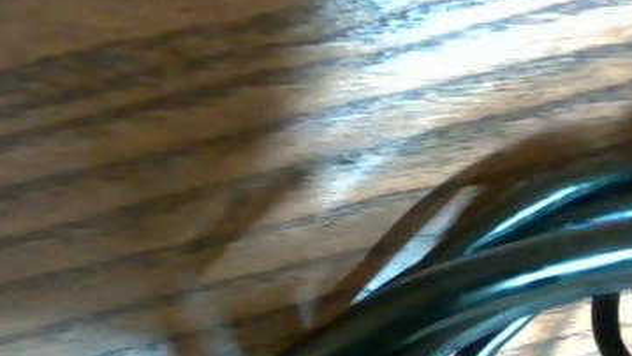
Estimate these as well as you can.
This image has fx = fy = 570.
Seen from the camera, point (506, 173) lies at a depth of 8.4 cm.
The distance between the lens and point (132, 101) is 7.1 cm.
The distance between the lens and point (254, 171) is 7.7 cm.
